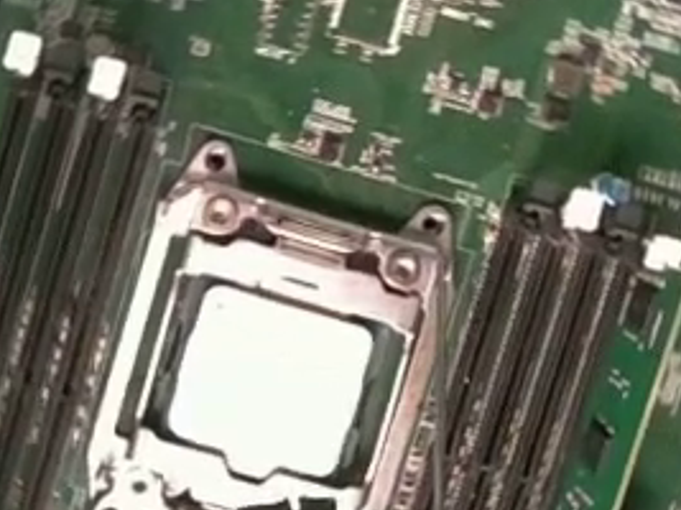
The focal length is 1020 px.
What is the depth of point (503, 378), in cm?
24.7
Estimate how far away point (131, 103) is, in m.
0.24
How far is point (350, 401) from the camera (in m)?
0.24
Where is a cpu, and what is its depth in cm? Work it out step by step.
Pixel: (276, 376)
Endpoints: (176, 363), (355, 415)
Size in pixels = sqrt((355 - 176)^2 + (415 - 363)^2) = 186 px
Real size ≈ 4.5 cm
Distance = focal length * real size / size in pixels = 1020 * 4.5 / 186 = 24.7 cm
